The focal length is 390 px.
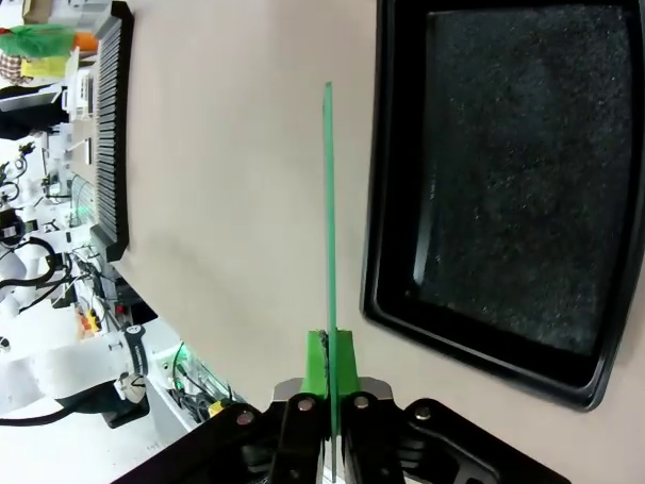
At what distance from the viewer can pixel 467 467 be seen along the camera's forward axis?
8.0 centimetres

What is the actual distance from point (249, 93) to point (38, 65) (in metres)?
4.617

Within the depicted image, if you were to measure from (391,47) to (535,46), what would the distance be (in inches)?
2.84

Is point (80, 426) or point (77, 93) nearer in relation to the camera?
point (77, 93)

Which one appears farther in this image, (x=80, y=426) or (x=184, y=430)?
(x=80, y=426)

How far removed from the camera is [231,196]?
1.185 feet

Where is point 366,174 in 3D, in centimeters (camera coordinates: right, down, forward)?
(2.8, -4.2, 23.7)

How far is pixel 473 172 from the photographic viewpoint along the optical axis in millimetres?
173

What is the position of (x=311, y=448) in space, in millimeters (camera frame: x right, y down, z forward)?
(-3, 49, 82)

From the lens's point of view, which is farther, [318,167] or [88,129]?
[88,129]

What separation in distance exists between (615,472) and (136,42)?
2.546ft

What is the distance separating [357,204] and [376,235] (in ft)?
0.168

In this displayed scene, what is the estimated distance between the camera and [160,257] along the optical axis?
543 millimetres

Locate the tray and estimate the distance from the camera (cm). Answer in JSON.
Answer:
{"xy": [508, 167], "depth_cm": 15.9}

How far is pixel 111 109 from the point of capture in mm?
598

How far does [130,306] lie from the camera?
2041 millimetres

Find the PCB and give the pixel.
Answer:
[329,215]

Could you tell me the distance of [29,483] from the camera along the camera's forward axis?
2.085 m

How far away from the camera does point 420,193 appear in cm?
19.7
